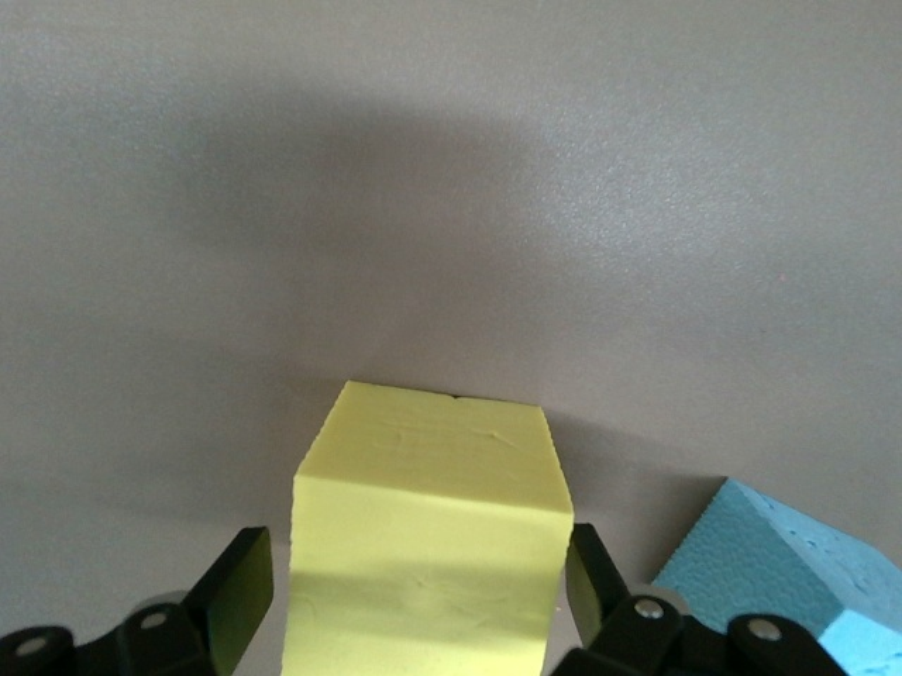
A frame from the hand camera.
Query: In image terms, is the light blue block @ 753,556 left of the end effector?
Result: nope
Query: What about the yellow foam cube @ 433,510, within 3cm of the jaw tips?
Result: nope
